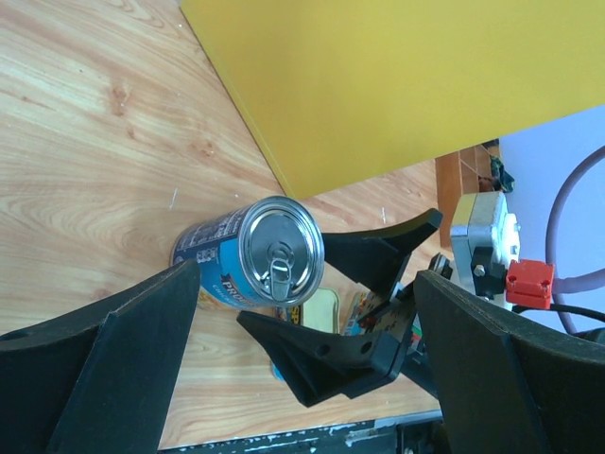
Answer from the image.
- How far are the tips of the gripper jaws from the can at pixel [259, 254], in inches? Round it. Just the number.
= 5
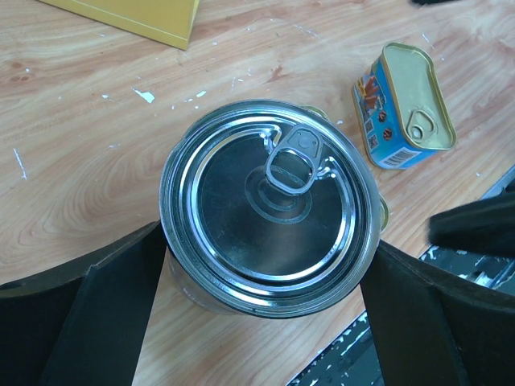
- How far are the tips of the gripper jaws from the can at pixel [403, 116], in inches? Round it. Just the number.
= 7
